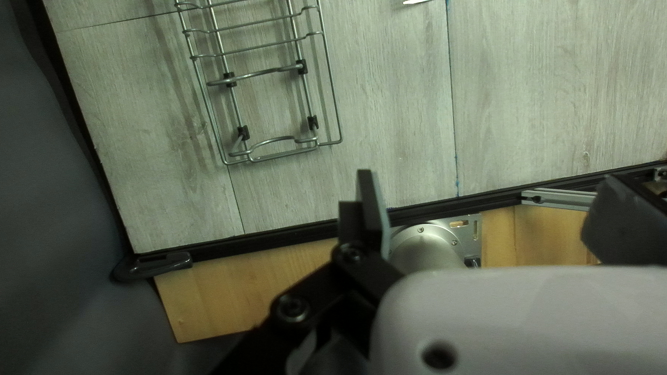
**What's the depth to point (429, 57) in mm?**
473 mm.

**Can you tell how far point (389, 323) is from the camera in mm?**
72 mm.

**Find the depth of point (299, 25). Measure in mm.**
453 mm.

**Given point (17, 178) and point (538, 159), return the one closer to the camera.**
Point (17, 178).

